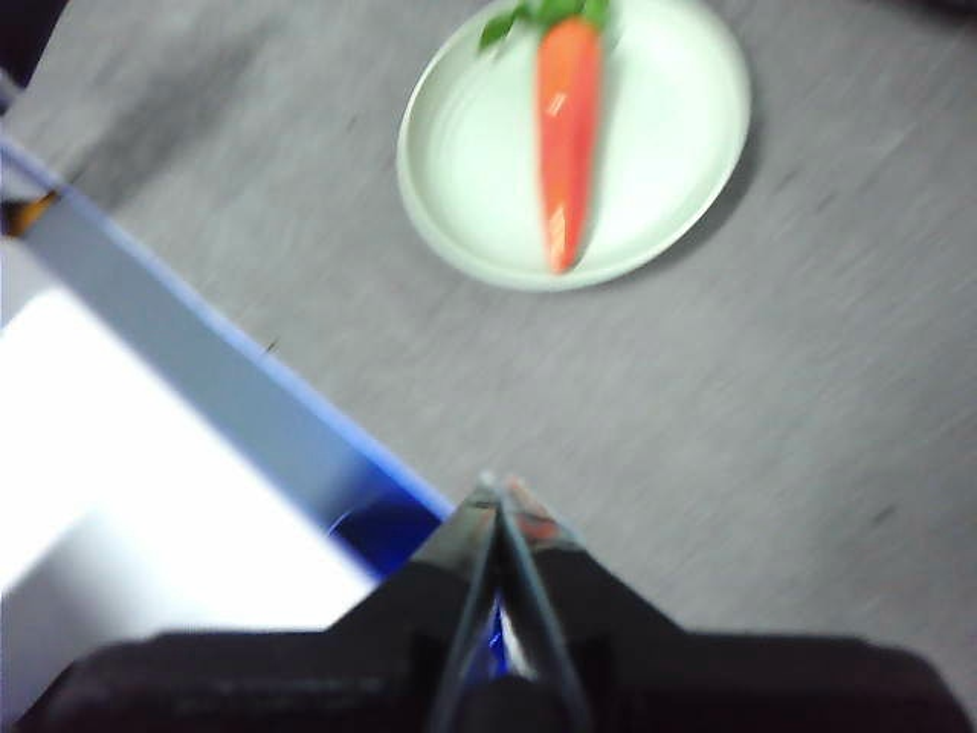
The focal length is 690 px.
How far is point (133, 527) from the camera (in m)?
0.40
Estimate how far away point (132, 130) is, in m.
0.51
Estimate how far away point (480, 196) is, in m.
0.42
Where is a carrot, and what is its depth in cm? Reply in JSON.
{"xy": [568, 57], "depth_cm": 39.5}
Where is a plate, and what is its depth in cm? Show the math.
Position in the image: (677, 83)
Edge pixels: (399, 145), (742, 145)
Span in pixels = 742 − 399 = 343 px
Real span ≈ 20.3 cm
Depth = focal length × real span / span in pixels = 690 × 20.3 / 343 = 40.8 cm
